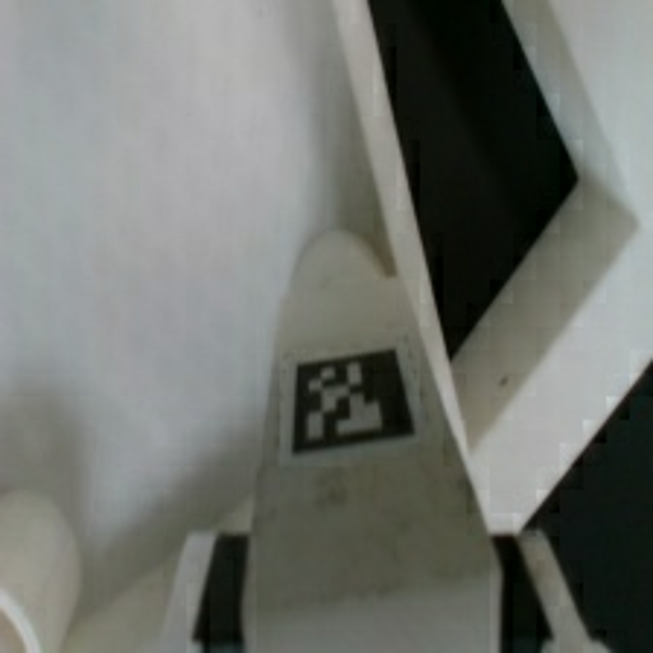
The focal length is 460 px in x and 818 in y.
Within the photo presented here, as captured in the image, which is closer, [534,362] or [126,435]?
[534,362]

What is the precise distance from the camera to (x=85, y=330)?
0.471 ft

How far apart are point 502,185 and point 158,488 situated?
0.12m

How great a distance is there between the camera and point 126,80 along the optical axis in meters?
0.13

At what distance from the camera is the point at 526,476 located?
12.3 centimetres

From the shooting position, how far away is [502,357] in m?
0.13

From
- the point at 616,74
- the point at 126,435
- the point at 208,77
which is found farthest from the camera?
the point at 126,435

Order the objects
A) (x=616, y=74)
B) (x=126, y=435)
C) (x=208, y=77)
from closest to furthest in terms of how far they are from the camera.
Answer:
(x=616, y=74), (x=208, y=77), (x=126, y=435)

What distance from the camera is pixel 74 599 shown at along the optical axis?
15.8 cm

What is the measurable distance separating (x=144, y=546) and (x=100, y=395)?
0.110 feet

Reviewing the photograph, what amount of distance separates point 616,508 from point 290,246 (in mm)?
124

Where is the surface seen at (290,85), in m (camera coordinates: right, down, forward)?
(-0.012, -0.037, 0.129)

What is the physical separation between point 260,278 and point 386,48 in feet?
0.17

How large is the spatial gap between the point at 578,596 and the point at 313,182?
0.13 metres

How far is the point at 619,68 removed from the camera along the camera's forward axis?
10.3cm

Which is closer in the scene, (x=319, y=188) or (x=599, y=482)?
(x=319, y=188)

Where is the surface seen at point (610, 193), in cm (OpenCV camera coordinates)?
(7.2, -1.8, 11.8)

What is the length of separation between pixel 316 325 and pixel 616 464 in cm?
12.0

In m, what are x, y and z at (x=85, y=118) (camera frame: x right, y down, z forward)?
(-0.069, -0.032, 0.131)

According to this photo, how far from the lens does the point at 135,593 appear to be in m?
0.16

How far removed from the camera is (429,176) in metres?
0.14

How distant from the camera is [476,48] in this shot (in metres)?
0.13

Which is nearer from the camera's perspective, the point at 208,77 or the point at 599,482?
the point at 208,77
